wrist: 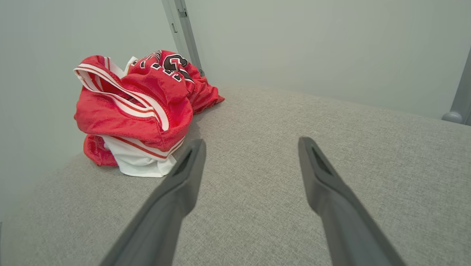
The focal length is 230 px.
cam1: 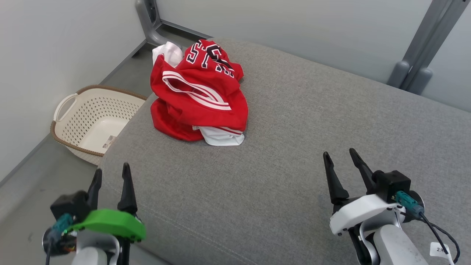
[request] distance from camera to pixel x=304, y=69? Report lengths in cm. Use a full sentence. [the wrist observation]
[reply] The estimated depth of pixel x=304, y=69 from the camera is 73.4 centimetres.
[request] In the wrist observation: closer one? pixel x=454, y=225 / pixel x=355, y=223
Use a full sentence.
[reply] Of pixel x=454, y=225 and pixel x=355, y=223, nearest the camera position is pixel x=355, y=223.
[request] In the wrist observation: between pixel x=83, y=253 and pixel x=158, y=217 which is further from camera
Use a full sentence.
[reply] Between pixel x=158, y=217 and pixel x=83, y=253, the one that lies farther from the camera is pixel x=83, y=253.
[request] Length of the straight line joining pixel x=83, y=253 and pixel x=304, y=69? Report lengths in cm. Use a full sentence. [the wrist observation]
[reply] distance from pixel x=83, y=253 to pixel x=304, y=69 is roughly 70.3 centimetres
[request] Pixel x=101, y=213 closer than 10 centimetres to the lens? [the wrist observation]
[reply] No
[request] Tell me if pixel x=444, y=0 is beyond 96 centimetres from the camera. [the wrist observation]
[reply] No
